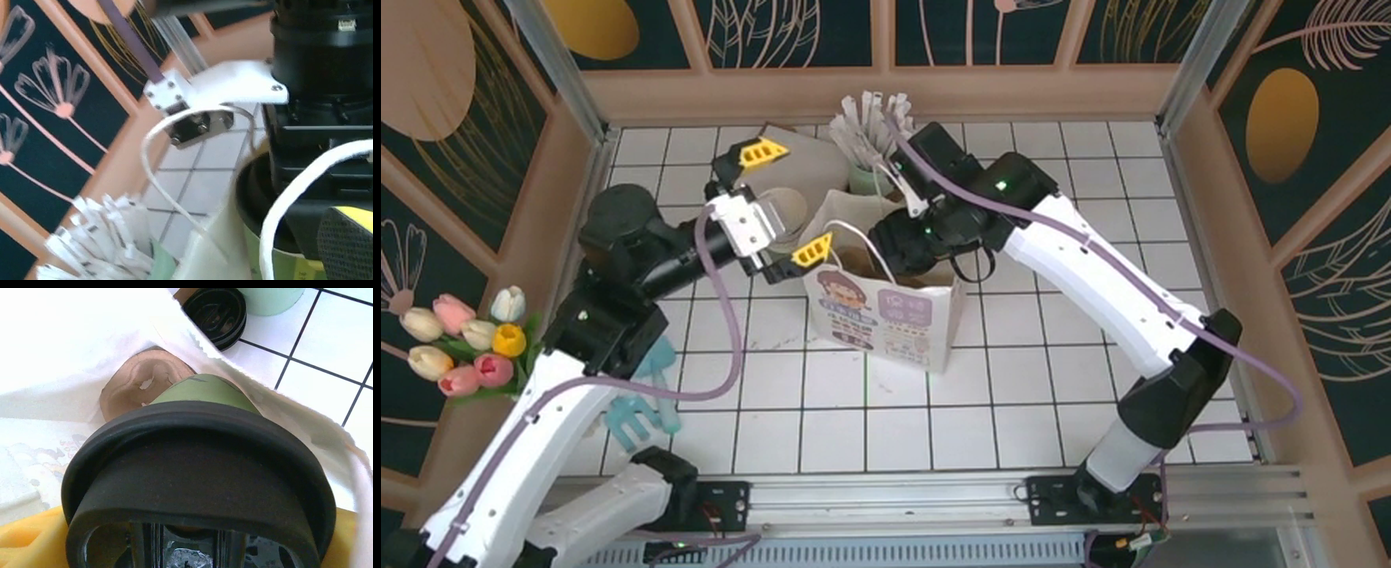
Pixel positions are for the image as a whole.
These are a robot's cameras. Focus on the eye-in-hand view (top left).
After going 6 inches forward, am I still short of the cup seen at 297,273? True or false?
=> false
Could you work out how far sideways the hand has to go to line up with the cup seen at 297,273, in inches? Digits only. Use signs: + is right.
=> +3.8
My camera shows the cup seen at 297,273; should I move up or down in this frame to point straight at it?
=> down
